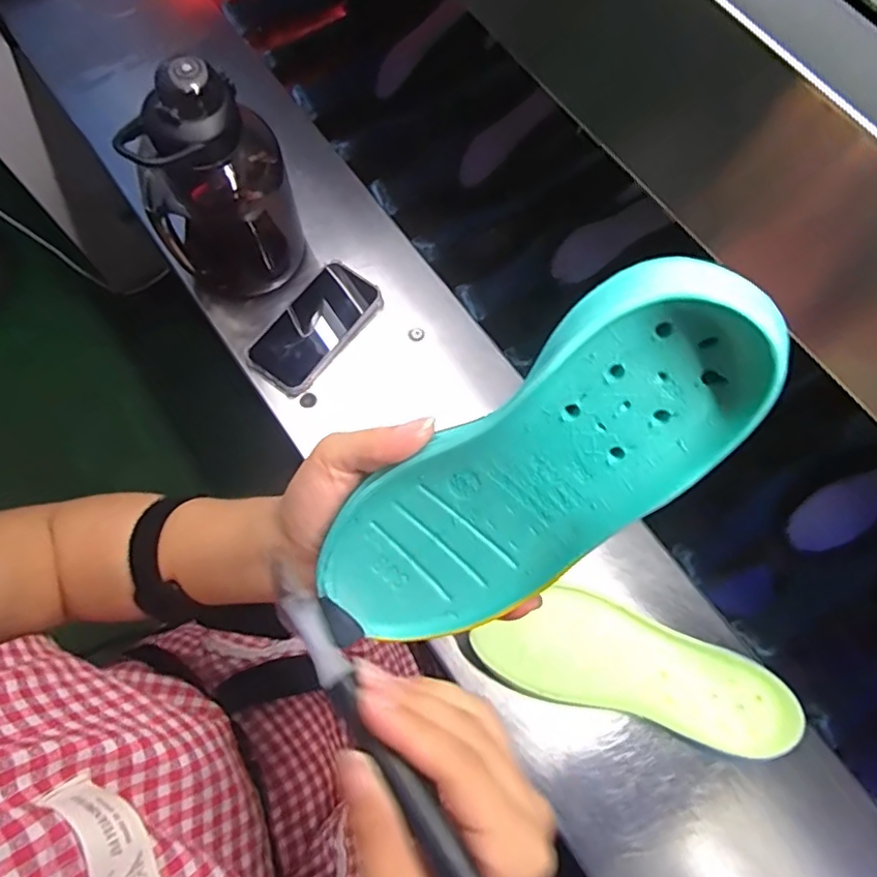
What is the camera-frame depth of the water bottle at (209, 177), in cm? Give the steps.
Edges: (164, 60), (277, 289)
Actual span across the view ≈ 24.7 cm
Span in pixels = √((277 - 164)² + (289 - 60)²) = 255 px
Focal length ≈ 590 px
Distance from the camera = focal length · actual span / span in pixels = 590 · 24.7 / 255 = 57.1 cm
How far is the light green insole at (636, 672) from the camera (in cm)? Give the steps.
Edges: (469, 632), (805, 732)
Actual span across the view ≈ 30.5 cm
Span in pixels = √((805 - 469)² + (732 - 632)²) = 351 px
Distance from the camera = focal length · actual span / span in pixels = 590 · 30.5 / 351 = 51.3 cm
